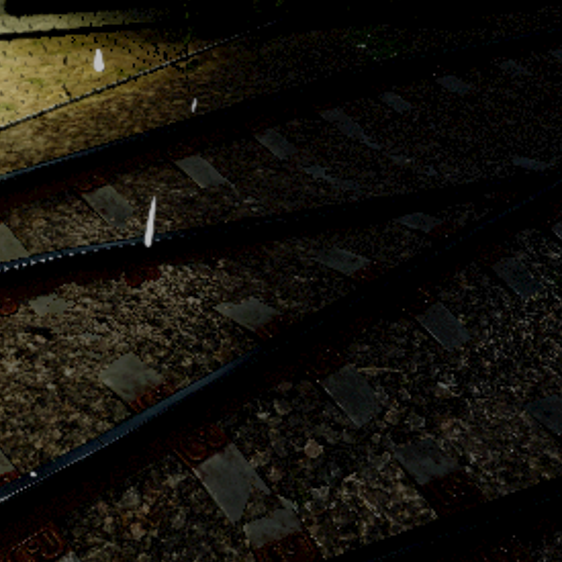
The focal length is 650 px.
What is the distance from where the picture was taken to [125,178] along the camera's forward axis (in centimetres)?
441

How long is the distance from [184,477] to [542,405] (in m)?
1.76

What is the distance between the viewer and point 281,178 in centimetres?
460

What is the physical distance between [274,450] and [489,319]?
152 centimetres

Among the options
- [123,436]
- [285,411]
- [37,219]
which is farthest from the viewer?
[37,219]

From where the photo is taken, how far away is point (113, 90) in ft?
20.3

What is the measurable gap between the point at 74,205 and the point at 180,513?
7.67 ft

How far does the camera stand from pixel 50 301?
3.41 m

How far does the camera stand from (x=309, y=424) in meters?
2.91

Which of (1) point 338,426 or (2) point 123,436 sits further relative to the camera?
(1) point 338,426

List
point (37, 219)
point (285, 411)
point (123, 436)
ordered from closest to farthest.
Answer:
point (123, 436)
point (285, 411)
point (37, 219)

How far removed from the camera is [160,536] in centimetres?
242

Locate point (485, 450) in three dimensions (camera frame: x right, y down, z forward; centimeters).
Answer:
(90, 76, 296)

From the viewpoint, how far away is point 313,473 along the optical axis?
2744 mm

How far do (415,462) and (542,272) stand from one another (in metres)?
1.75

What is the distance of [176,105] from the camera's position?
5.48m

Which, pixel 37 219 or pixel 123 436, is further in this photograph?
pixel 37 219

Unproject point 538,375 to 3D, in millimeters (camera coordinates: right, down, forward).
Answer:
(1295, 481, 3403)

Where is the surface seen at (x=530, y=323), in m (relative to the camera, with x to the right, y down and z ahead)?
(1.35, 0.24, 3.67)

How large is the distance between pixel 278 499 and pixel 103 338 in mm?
1213

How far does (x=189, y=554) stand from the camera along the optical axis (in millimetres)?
2390

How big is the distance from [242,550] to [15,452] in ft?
3.35

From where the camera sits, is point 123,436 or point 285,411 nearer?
point 123,436
